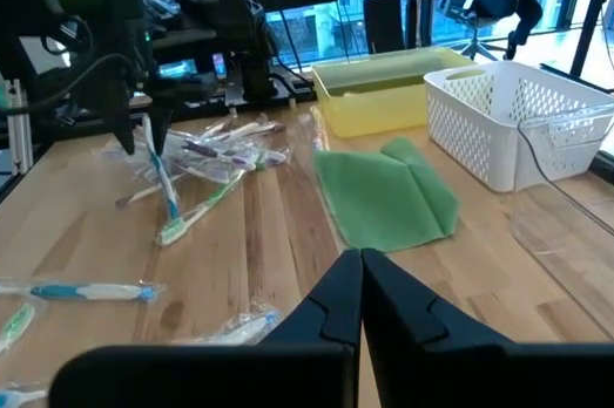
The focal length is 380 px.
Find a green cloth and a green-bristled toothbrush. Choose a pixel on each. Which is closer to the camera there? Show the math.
Green cloth: pixel (390, 198), depth ~ 40.8 cm
Green-bristled toothbrush: pixel (14, 327), depth ~ 31.4 cm
Comparison: 31.4 < 40.8
Closer: green-bristled toothbrush
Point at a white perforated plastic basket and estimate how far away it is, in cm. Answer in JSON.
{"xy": [484, 97], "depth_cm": 55.3}
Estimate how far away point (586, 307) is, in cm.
29.3
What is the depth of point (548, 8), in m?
3.451
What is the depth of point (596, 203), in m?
0.393
